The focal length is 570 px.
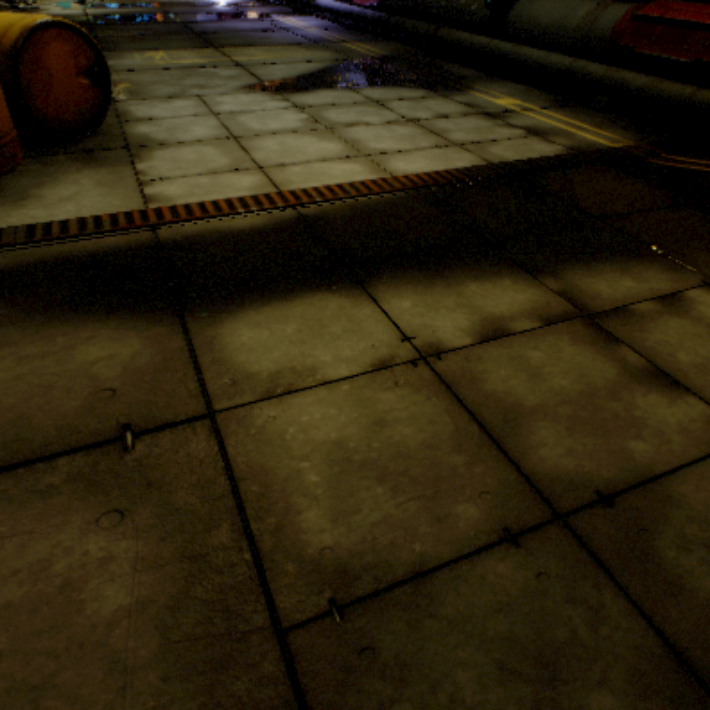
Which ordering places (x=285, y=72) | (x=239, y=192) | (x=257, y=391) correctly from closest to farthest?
(x=257, y=391) → (x=239, y=192) → (x=285, y=72)

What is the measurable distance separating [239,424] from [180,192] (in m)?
2.06

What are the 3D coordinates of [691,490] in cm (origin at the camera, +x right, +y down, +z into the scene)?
(93, 37, 157)

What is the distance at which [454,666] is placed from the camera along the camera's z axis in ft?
3.98

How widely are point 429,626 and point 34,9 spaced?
14193mm

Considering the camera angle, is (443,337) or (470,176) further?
(470,176)

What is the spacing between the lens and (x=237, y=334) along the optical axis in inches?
85.8

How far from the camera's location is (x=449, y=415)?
1.82 metres

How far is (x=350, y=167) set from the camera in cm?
374

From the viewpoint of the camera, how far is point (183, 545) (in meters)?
1.45

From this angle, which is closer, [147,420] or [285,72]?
[147,420]

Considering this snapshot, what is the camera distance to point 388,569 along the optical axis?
4.57 ft

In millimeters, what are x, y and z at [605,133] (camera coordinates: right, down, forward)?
(2039, -1807, 4495)

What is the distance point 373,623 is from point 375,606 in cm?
4

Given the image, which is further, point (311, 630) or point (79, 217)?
point (79, 217)

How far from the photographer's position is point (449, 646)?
125cm

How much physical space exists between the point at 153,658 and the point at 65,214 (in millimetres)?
2566

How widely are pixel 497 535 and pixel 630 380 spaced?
85cm

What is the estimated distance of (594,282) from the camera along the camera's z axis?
8.24 feet

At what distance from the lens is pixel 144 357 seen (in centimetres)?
206

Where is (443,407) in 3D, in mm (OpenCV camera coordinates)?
(289, 165, 1847)

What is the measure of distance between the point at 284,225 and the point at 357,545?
6.45ft

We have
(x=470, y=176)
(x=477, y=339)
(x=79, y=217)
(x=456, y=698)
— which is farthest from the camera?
(x=470, y=176)
